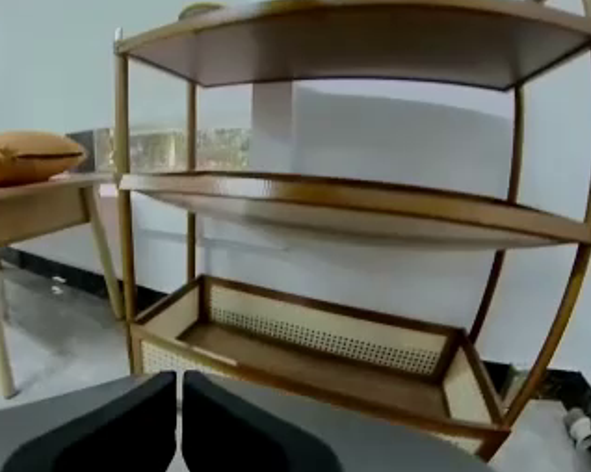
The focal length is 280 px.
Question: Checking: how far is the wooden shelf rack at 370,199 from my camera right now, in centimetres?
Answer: 31.3 cm.

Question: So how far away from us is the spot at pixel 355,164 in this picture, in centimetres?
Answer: 62.3 cm.

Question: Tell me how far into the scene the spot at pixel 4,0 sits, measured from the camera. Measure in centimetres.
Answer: 74.9 cm.

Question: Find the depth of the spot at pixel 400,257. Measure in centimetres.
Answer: 65.6 cm.

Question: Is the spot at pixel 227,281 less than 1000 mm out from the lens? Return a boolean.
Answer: True

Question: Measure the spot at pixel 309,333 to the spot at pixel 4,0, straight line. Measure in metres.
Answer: 2.296 m.

